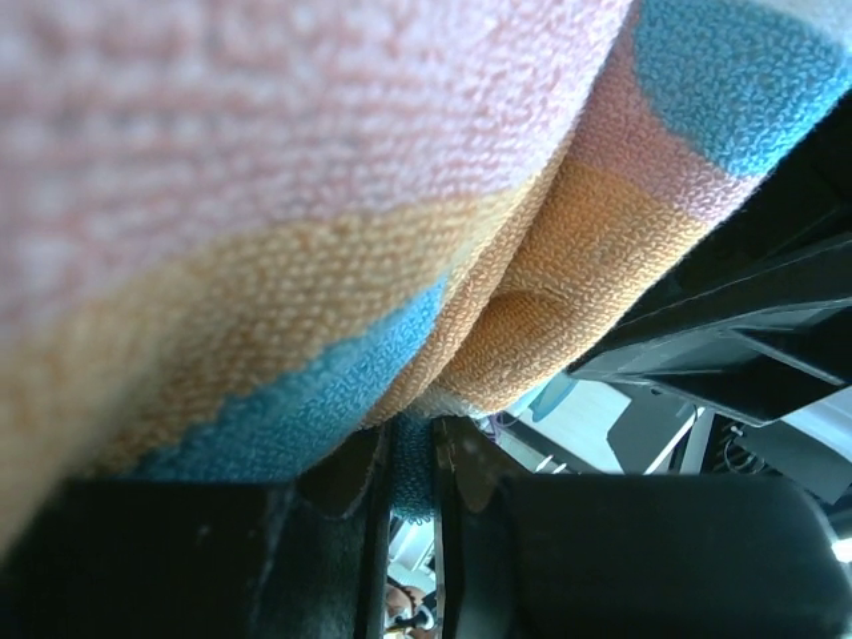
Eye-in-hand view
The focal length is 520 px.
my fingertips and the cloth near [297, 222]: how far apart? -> 10.3 cm
